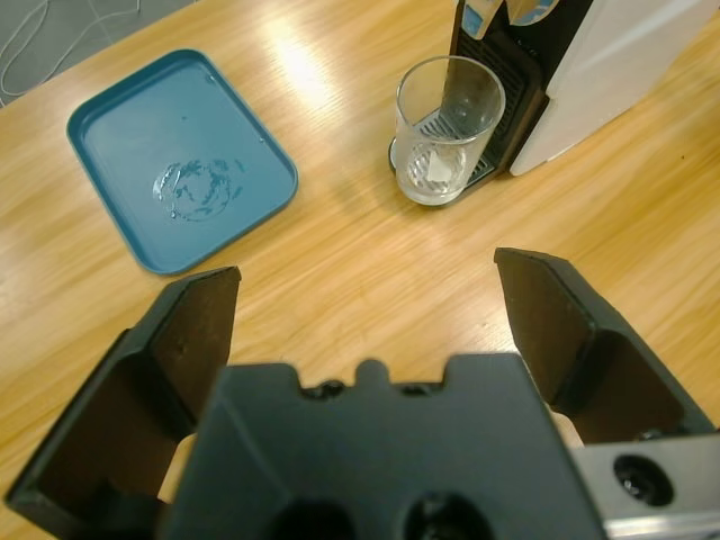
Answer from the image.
camera range to the point at [46, 249]	31.8 cm
far object the point at [462, 145] vs the point at [390, 141]	The point at [390, 141]
the point at [57, 96] distance to camera	36.8 cm
the point at [158, 233] distance from viewpoint	32.0 cm
the point at [19, 327] range from camera	29.7 cm
est. distance the point at [390, 141] to the point at [550, 235]	18.2 cm
camera depth of the point at [550, 235]	31.1 cm
